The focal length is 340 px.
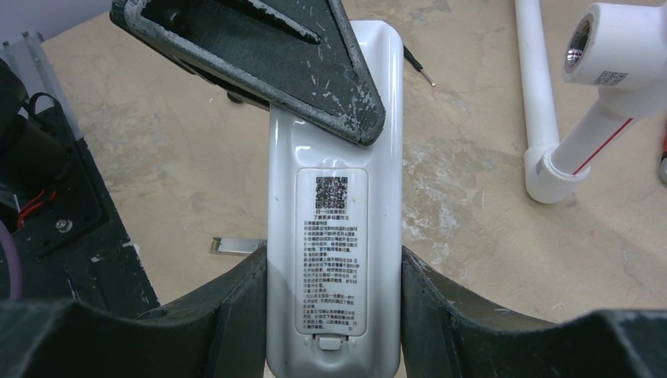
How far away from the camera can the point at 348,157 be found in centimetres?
11.5

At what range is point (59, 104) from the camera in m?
0.415

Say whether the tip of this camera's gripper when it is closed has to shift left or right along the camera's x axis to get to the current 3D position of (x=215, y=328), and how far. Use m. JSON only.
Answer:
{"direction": "left", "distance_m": 0.025}

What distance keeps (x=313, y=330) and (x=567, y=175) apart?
0.763 feet

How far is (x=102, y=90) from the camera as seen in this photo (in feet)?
1.411

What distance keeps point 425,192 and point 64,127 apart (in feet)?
1.365

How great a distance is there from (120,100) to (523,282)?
47.8 cm

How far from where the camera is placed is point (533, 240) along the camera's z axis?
0.282 meters

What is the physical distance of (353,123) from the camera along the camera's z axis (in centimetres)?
10.9

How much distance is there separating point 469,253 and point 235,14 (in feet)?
0.812

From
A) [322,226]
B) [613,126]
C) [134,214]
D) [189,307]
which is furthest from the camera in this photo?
[134,214]

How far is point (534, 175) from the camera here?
27.8cm

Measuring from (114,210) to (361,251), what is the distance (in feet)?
1.078

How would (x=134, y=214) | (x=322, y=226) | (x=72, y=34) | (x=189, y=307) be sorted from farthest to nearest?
(x=72, y=34) → (x=134, y=214) → (x=322, y=226) → (x=189, y=307)

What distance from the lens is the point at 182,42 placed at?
0.104 metres

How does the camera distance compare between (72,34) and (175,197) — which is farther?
(72,34)

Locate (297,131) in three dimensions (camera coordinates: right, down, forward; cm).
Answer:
(-1.4, -2.1, 11.7)

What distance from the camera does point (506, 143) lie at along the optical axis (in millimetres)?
329

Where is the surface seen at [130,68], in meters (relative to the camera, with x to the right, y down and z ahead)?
(-0.275, -0.164, 0.444)

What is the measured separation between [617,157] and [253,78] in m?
0.347

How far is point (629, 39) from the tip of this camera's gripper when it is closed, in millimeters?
164

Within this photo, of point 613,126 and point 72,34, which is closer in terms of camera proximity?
point 613,126

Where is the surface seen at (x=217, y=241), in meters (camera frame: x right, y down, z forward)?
(-0.110, 0.043, 0.307)

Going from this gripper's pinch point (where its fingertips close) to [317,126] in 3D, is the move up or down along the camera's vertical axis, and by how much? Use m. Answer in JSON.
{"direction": "up", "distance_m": 0.049}

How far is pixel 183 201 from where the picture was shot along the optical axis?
1.103ft

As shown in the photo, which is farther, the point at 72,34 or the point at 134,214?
the point at 72,34

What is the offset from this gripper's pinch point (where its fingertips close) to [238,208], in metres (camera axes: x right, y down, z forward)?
(-0.095, -0.012, 0.178)
